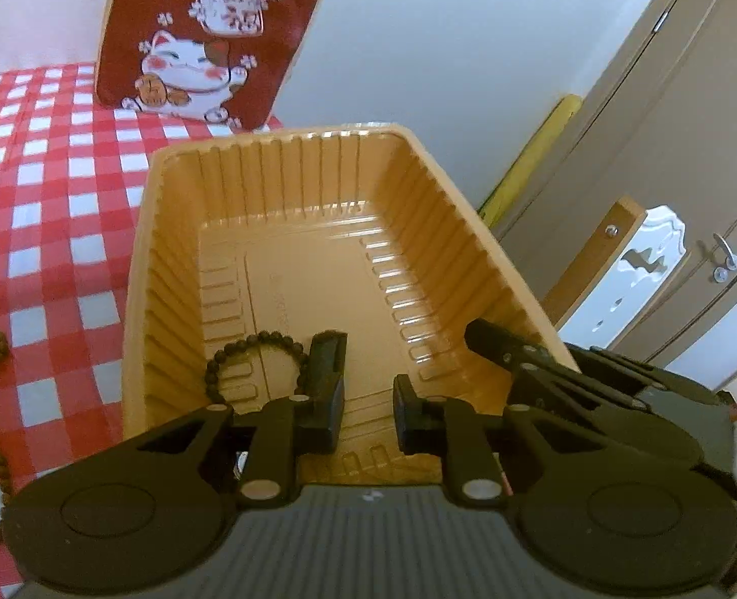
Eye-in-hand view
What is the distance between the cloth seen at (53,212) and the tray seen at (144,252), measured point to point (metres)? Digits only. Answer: 0.143
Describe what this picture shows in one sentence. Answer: A black robotic gripper is over a ribbed yellow-orange plastic bin holding a dark beaded bracelet and a small dark object, beside a red and white checked cloth and a red panel with a cartoon lucky cat on it.
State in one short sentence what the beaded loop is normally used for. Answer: It is normally worn around the wrist as jewellery.
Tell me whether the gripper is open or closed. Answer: It is open.
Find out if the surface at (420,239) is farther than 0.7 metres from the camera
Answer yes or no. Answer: no
